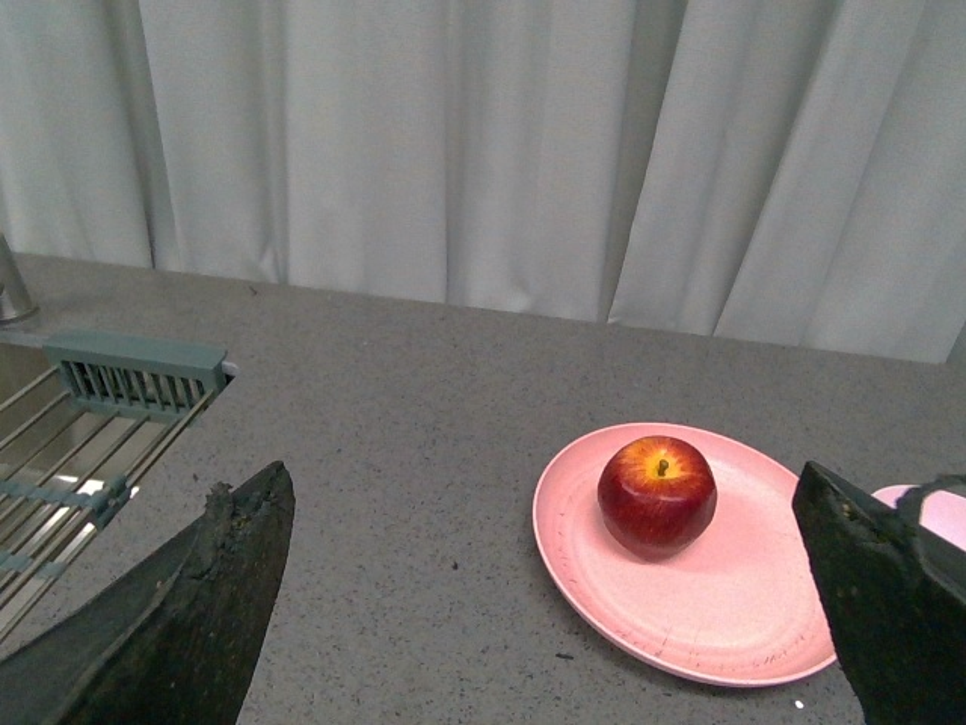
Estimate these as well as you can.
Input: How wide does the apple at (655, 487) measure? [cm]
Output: ~8.4 centimeters.
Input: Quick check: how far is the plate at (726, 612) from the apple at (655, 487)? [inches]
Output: ~3.8 inches.
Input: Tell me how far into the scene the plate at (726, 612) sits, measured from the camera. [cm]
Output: ~39.9 centimeters.
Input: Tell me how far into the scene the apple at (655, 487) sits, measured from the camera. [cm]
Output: ~40.1 centimeters.
